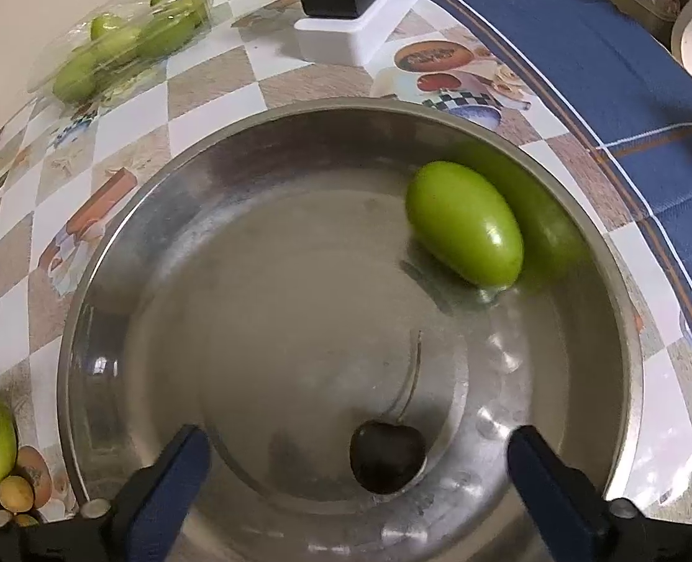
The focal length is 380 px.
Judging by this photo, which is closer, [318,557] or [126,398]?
[318,557]

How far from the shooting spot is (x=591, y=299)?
11.8 cm

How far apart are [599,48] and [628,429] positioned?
277 millimetres

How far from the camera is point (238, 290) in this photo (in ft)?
0.544

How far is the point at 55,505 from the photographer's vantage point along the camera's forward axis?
13.8 centimetres

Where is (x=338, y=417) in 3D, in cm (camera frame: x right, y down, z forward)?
(-0.3, 5.2, 14.0)

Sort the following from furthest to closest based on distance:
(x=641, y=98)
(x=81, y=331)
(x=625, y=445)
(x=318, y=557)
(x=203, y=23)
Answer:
(x=203, y=23) → (x=641, y=98) → (x=81, y=331) → (x=318, y=557) → (x=625, y=445)

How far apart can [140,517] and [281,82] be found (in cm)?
23.9

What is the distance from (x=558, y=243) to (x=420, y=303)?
61 millimetres

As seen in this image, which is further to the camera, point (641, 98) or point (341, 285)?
point (641, 98)

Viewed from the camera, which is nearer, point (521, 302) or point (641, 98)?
point (521, 302)

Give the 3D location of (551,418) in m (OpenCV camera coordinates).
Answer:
(0.078, 0.050, 0.122)

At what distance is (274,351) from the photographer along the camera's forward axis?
0.154 m

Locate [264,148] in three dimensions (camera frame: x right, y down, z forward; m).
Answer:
(-0.038, -0.063, 0.168)

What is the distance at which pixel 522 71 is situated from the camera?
0.198m

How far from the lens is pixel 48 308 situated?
18.5 centimetres

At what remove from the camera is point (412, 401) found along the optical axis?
0.138m

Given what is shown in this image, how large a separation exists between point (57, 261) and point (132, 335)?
0.103 meters

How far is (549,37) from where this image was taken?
21.3 cm

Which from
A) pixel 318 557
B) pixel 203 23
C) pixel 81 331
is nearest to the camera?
pixel 318 557

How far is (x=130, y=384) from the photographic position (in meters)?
0.151

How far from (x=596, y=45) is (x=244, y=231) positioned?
294mm

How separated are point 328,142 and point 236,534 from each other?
17.6 cm
